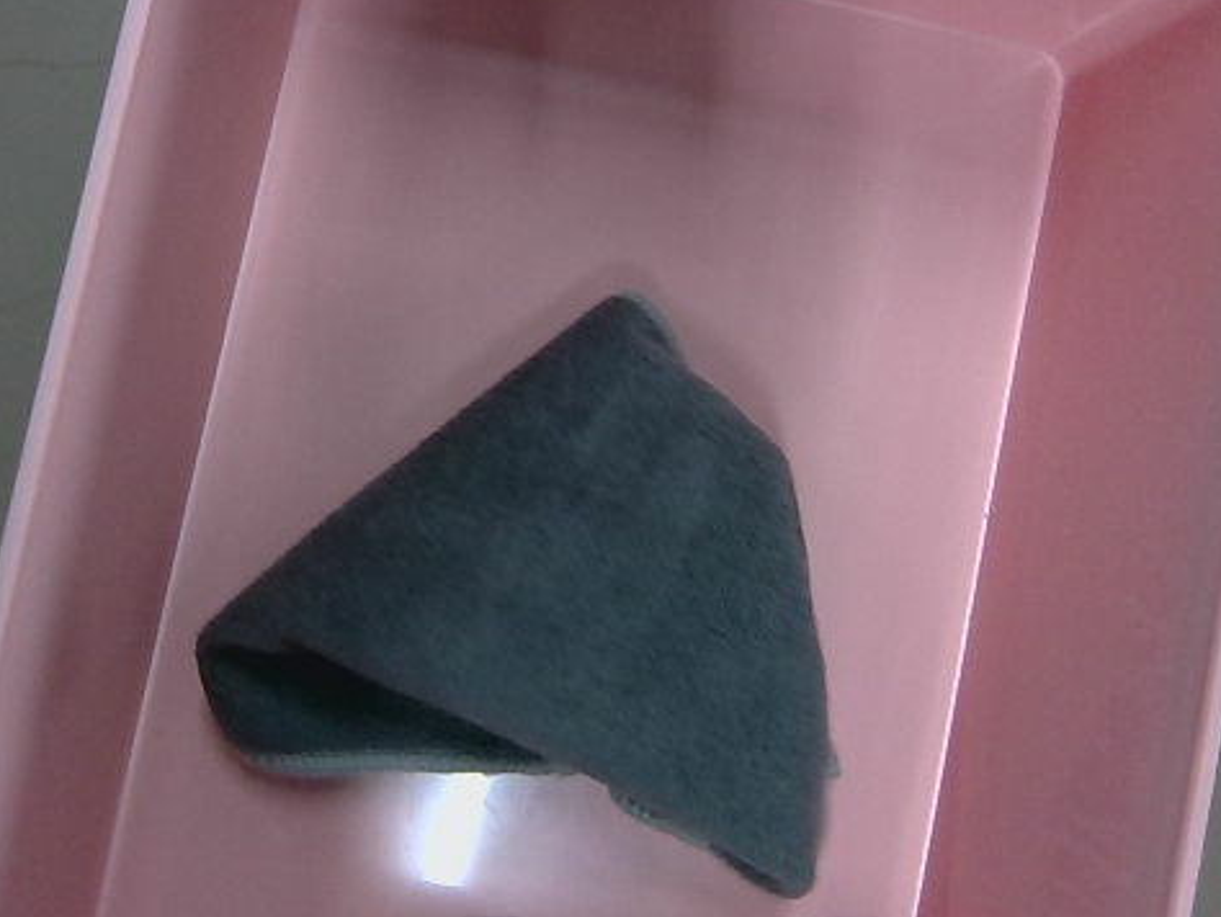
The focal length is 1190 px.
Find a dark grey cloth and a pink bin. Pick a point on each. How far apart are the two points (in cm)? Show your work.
Dark grey cloth: at (565, 586), depth ≈ 30.3 cm
Pink bin: at (915, 81), depth ≈ 35.2 cm
Offset in the image plane ≈ 17.3 cm
Depth offset = 35.2 − 30.3 = 4.9 cm
Total distance = √(offset in the image plane² + depth offset²) = √(17.3² + 4.9²) = 18.0 cm
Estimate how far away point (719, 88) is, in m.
0.348
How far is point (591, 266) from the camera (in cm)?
34.3
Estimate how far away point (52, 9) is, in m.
0.337
